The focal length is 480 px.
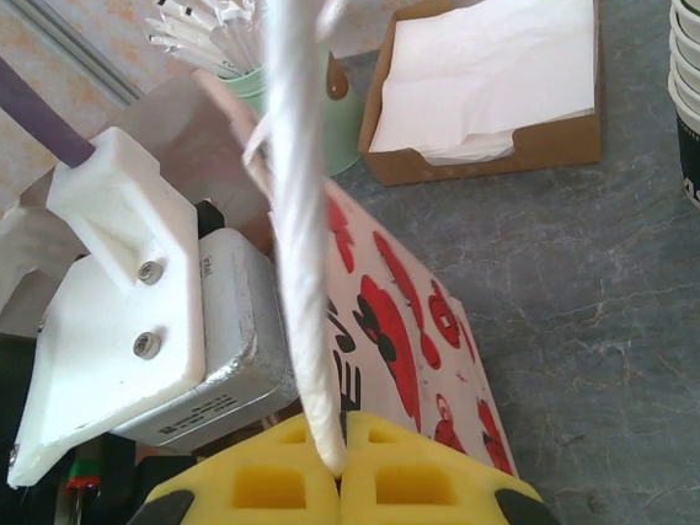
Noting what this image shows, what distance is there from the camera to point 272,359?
10.3cm

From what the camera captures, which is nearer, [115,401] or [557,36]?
[115,401]

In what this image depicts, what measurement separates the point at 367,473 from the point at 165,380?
0.05 meters

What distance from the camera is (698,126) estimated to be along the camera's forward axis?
27.1cm

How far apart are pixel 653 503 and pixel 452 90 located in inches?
14.22

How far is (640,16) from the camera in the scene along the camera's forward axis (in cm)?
45.2

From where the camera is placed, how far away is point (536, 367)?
0.35 m

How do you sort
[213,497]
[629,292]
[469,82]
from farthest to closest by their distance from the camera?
[469,82] > [629,292] > [213,497]

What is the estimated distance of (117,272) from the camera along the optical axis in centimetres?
11.2

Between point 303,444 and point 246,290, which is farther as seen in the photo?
point 246,290

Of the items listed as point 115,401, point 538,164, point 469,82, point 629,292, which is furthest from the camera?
point 469,82

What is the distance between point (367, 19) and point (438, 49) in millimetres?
165

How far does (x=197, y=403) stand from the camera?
0.342 ft

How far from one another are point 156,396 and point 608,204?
38.1 centimetres

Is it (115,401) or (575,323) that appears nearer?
(115,401)

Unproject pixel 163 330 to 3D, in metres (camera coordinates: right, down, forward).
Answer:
(-0.040, 0.014, 0.102)

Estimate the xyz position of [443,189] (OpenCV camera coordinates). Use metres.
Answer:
(0.090, -0.070, 0.465)

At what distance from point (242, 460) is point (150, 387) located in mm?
36

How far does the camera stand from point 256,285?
112 mm

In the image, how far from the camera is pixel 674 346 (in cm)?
31.6

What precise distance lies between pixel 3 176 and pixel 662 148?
34.20 inches

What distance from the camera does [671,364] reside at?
31.2cm

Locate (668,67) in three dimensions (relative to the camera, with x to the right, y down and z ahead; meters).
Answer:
(0.274, -0.168, 0.412)
